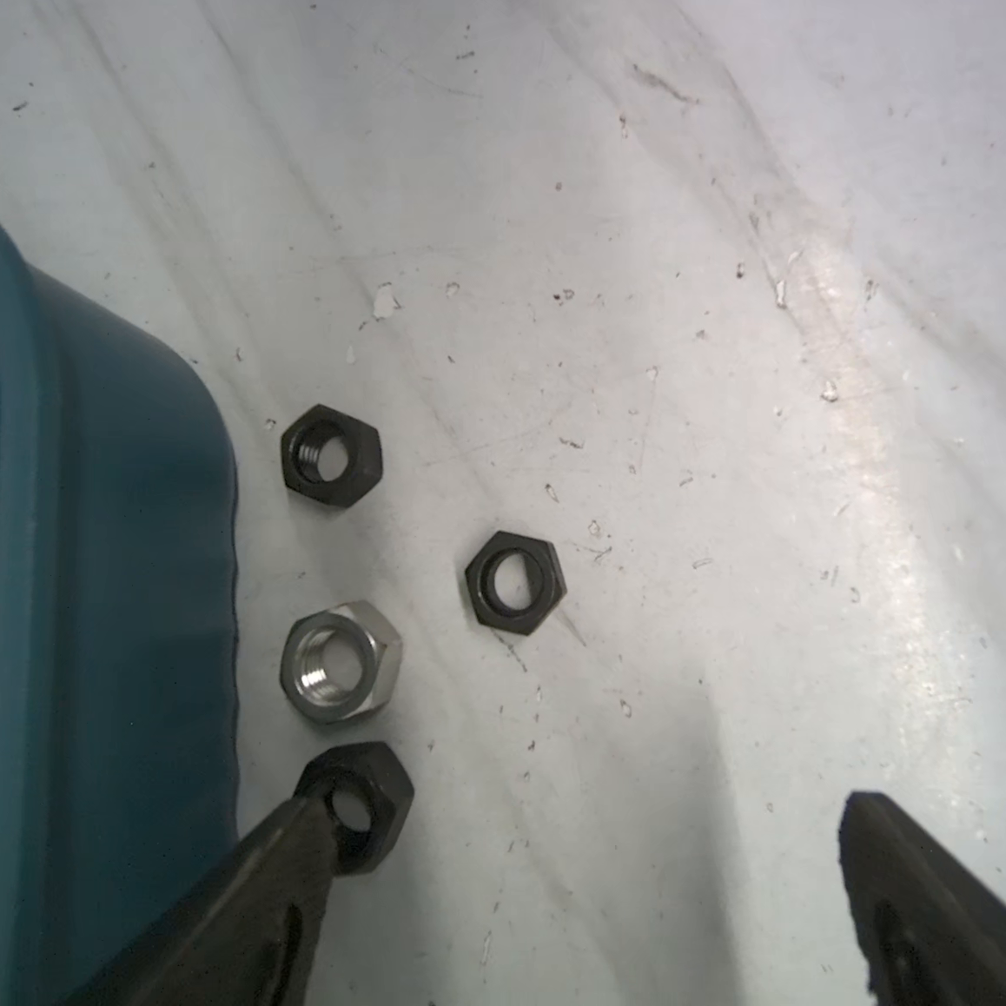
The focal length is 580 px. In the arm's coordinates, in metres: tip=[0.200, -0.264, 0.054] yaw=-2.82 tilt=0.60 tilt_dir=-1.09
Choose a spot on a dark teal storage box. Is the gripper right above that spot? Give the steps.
Dark teal storage box: at (43, 627)
Where the gripper would land: (577, 740)
Offset right in the image ~ -0.069 m
Offset up in the image ~ 0.030 m
Image right, in the arm's axes = (cos(yaw), sin(yaw)) = (cos(-2.82), sin(-2.82)) = (-0.949, -0.316)
Image up, in the arm's axes = (-sin(yaw), cos(yaw)) = (0.316, -0.949)
Move = offset right * image right + offset up * image up = -0.069 * (-0.949, -0.316) + 0.030 * (0.316, -0.949) = (0.075, -0.007) m
Goal = tip + move = (0.200, -0.264) + (0.075, -0.007) = (0.275, -0.271) m
Length of the move = sqrt(0.075**2 + (-0.007)**2) = 0.075 m
Lined up (within 0.02 m)? 0.075 >= 0.02, so no
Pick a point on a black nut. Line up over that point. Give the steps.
Black nut: at (361, 769)
Where the gripper would land: (577, 740)
Offset right in the image ~ -0.046 m
Offset up in the image ~ -0.003 m
Image right, in the arm's axes = (cos(yaw), sin(yaw)) = (cos(-2.82), sin(-2.82)) = (-0.949, -0.316)
Image up, in the arm's axes = (-sin(yaw), cos(yaw)) = (0.316, -0.949)
Move = offset right * image right + offset up * image up = -0.046 * (-0.949, -0.316) + (-0.003) * (0.316, -0.949) = (0.043, 0.017) m
Goal = tip + move = (0.200, -0.264) + (0.043, 0.017) = (0.243, -0.247) m
Length of the move = sqrt(0.043**2 + 0.017**2) = 0.046 m
Lined up to begin with (within 0.02 m)? 0.046 >= 0.02, so no
